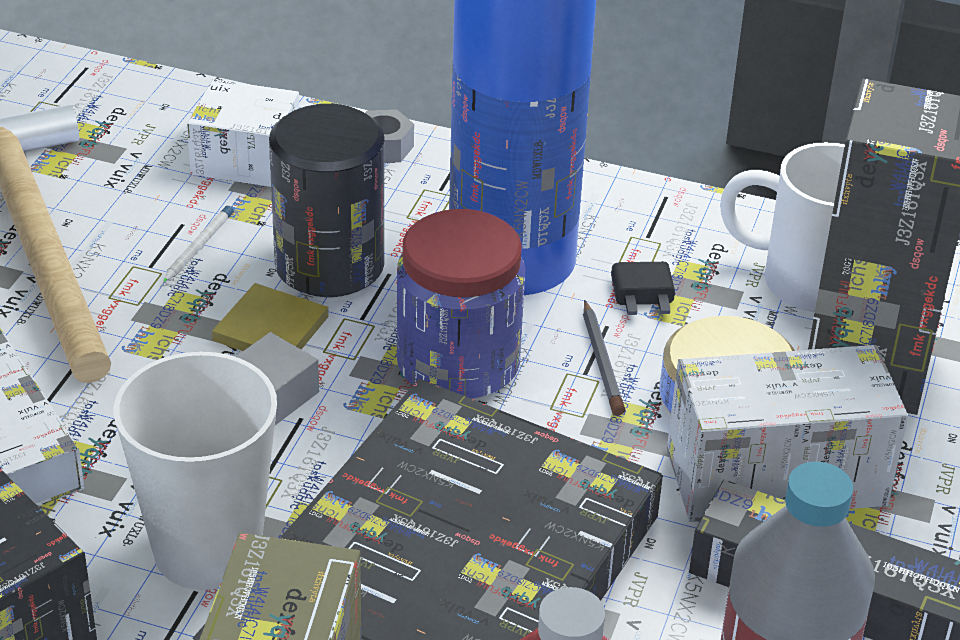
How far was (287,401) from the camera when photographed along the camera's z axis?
1.229 meters

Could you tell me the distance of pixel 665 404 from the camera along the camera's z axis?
1247mm

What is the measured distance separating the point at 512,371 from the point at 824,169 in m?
0.262

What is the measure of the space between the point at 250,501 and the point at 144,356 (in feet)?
0.723

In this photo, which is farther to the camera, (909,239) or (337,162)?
(337,162)

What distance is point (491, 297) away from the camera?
47.35 inches

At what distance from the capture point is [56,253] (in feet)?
4.312

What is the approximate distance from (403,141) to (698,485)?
0.403m

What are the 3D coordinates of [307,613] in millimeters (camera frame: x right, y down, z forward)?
(-77, 132, 896)

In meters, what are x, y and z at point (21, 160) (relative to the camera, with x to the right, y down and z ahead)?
(-0.320, -0.111, 1.395)

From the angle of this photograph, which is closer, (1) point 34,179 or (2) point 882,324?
(2) point 882,324

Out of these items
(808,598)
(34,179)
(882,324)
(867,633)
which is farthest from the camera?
(34,179)

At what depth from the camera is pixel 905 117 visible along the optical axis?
3.818 feet

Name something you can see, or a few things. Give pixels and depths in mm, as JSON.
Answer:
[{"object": "plug", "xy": [643, 285], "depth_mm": 1323}, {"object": "box", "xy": [236, 131], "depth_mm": 1393}]

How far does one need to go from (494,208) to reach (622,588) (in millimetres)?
282

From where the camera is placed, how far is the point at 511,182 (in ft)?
4.180

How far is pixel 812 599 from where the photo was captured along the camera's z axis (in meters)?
0.941

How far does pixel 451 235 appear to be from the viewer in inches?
48.05
